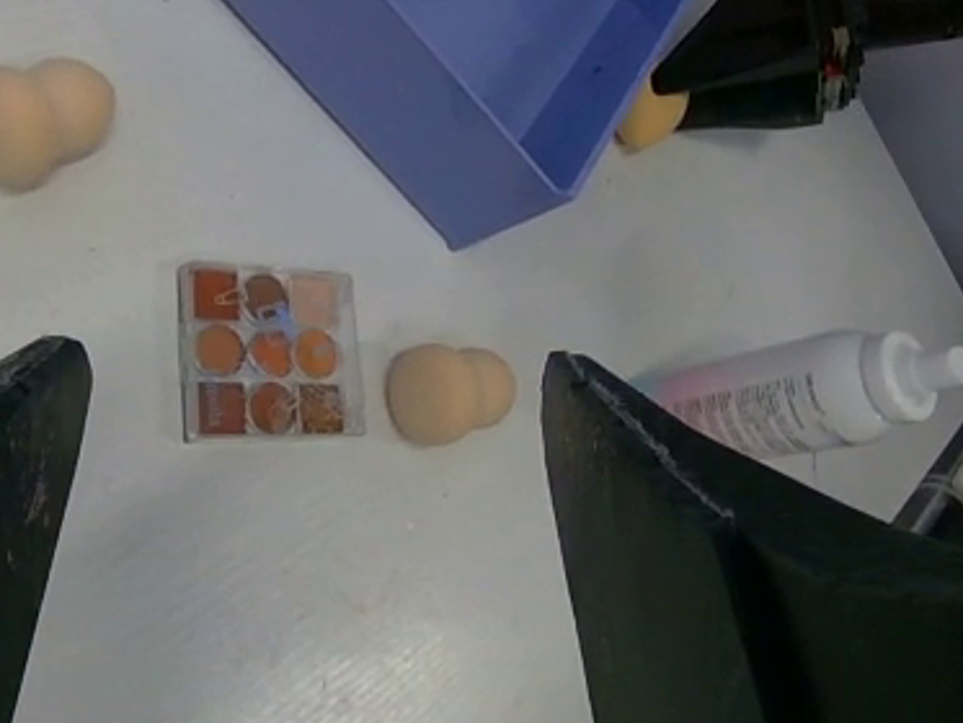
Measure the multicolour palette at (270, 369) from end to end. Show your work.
Physical span ≈ 6.4 cm
Endpoints: (268, 270), (272, 438)
Apparent span = √((272 - 268)² + (438 - 270)²) = 168 px
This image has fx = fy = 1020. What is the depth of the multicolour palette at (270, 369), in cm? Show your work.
Distance from the camera = focal length × physical span / apparent span = 1020 × 6.4 / 168 = 38.9 cm
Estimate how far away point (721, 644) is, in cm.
7.7
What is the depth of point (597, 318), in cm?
48.9
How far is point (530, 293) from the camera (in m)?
0.470
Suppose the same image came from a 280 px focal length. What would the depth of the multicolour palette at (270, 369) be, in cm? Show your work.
Distance from the camera = focal length × physical span / apparent span = 280 × 6.4 / 168 = 10.7 cm
